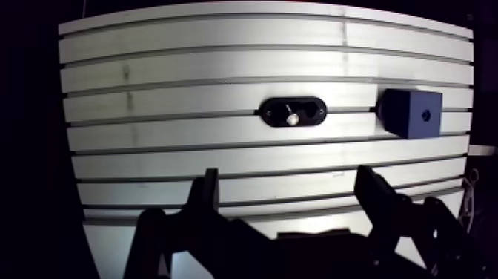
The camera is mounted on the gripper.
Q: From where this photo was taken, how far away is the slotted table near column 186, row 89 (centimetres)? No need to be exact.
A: It's 42 centimetres away.
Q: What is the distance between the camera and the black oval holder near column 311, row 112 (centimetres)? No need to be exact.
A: About 42 centimetres from the camera.
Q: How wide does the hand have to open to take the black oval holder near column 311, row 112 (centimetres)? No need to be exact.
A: 4 centimetres or so.
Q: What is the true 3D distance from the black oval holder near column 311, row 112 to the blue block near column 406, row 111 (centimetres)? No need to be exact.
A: The distance is about 15 centimetres.
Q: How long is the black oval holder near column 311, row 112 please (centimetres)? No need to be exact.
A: Maybe 11 centimetres.
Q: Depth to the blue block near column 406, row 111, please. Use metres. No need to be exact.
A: Approximately 0.38 metres.
